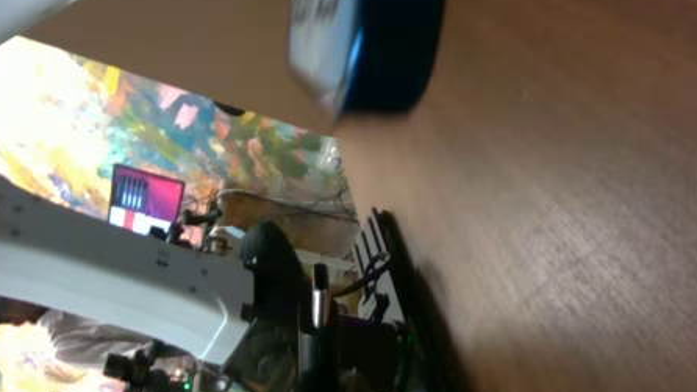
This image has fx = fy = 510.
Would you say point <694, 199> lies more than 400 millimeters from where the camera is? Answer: No.
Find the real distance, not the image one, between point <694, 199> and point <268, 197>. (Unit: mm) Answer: I get 2376 millimeters.
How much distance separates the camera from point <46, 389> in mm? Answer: Close to 3062 millimeters.
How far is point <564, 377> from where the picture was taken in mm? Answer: It's 293 millimeters away.
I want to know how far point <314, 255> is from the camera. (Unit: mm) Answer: 2546 millimeters.
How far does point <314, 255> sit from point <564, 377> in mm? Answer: The distance is about 2281 millimeters.
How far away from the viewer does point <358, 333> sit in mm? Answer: About 400 millimeters from the camera.
